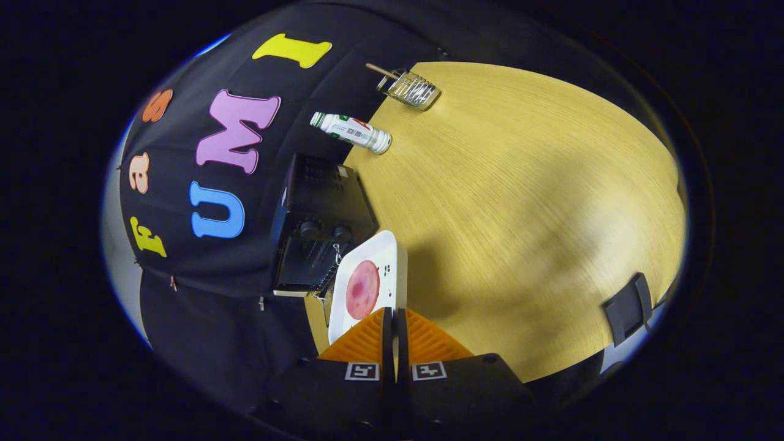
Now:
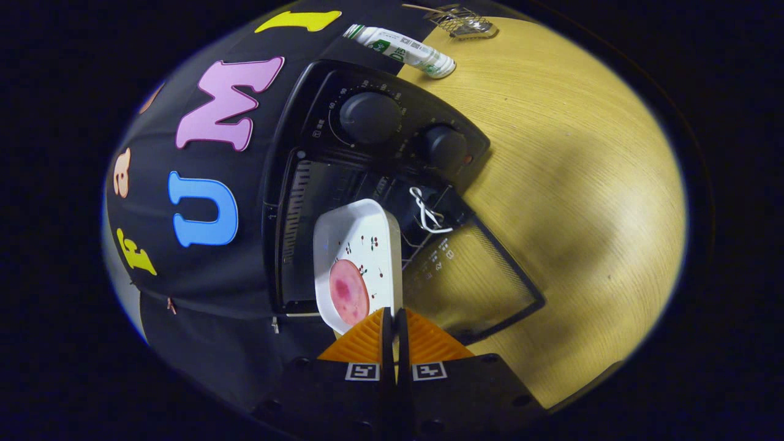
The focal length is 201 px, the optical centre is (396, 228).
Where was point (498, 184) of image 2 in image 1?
[484, 276]
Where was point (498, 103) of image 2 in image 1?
[505, 215]
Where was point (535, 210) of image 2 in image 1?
[499, 298]
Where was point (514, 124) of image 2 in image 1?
[508, 238]
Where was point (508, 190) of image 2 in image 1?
[488, 282]
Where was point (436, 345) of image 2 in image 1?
on the gripper
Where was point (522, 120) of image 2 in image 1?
[514, 237]
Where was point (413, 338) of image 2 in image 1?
on the gripper
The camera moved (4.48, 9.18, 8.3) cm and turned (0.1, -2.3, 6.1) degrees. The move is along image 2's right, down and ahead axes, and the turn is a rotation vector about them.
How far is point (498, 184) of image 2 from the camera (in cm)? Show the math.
In image 1: (484, 276)
Lens distortion: too large to triangulate
Depth by eye ≈ 13.2 cm
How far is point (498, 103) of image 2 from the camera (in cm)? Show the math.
In image 1: (505, 215)
Lens distortion: too large to triangulate
Depth by eye ≈ 12.2 cm
